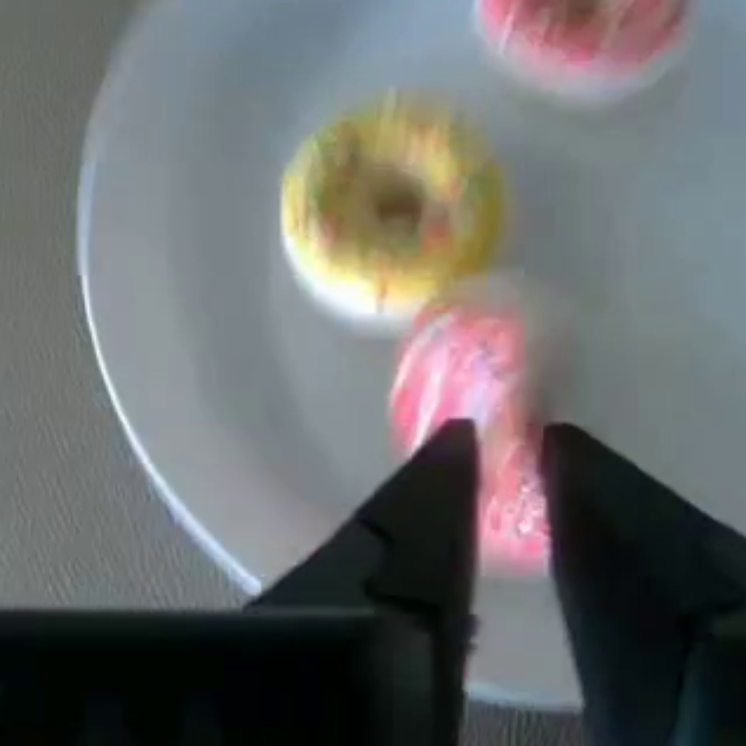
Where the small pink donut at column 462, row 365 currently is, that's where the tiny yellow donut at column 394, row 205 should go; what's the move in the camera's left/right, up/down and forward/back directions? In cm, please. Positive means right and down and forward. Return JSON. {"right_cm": 1.4, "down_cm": 3.2, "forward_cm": -1.2}
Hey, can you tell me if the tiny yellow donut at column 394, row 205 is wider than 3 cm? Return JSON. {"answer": true}
